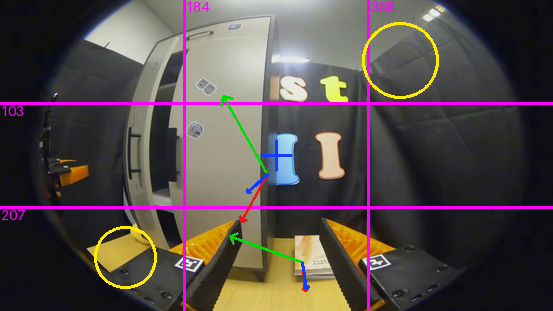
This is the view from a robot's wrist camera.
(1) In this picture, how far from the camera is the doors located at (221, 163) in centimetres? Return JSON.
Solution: {"estimate_cm": 36.5}
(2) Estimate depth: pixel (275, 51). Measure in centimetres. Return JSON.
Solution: {"estimate_cm": 41.3}
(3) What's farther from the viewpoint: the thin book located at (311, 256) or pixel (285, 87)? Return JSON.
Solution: {"estimate": "pixel (285, 87)"}
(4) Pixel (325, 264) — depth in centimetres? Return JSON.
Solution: {"estimate_cm": 44.6}
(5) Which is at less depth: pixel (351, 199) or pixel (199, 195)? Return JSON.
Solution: {"estimate": "pixel (199, 195)"}
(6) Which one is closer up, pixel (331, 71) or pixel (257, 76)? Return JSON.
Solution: {"estimate": "pixel (257, 76)"}
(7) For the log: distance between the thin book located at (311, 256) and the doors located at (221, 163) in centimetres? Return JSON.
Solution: {"estimate_cm": 51.4}
